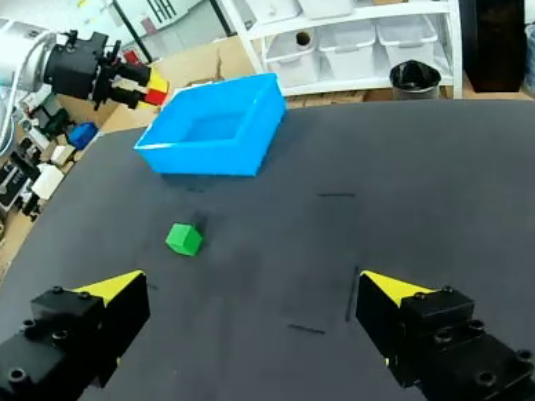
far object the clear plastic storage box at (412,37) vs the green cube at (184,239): clear plastic storage box
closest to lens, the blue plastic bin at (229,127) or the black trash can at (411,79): blue plastic bin
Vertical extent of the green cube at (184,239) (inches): 1.1
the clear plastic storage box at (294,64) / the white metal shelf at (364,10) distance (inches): 20.2
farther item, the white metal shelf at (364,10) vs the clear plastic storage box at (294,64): clear plastic storage box
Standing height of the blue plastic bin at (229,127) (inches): 2.7
